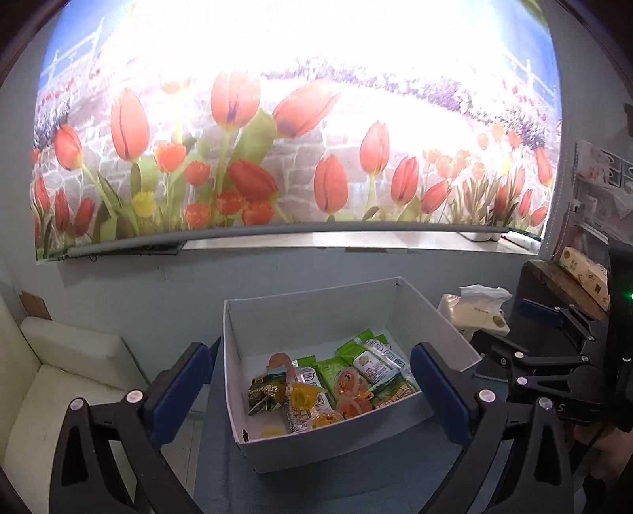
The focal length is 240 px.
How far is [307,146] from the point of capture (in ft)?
1.157

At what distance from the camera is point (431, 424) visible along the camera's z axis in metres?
0.273

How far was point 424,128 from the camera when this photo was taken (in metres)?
0.357

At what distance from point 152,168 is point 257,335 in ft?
1.097

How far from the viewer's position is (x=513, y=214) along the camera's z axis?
19.99 inches

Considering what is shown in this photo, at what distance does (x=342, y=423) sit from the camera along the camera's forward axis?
181 mm

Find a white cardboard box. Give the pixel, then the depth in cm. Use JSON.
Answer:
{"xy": [317, 447], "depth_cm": 20.0}

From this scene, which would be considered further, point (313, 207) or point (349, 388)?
point (313, 207)

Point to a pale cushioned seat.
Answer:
[67,380]

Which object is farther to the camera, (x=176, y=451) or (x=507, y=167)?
(x=176, y=451)

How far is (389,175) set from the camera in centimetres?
40.0

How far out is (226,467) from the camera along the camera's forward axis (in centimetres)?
21.5

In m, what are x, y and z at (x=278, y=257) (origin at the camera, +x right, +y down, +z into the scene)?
(-0.067, -0.031, 0.472)

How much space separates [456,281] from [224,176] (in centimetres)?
57.4

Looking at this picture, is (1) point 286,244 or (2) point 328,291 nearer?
(2) point 328,291

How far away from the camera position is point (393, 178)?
40.4 cm

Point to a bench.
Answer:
(356, 490)

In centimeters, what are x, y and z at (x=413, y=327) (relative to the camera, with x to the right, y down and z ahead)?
(16.6, 8.8, 37.0)

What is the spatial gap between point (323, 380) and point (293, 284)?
0.223m

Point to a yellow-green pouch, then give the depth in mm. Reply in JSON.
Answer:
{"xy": [265, 394], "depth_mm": 280}

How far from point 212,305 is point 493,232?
73.1 cm
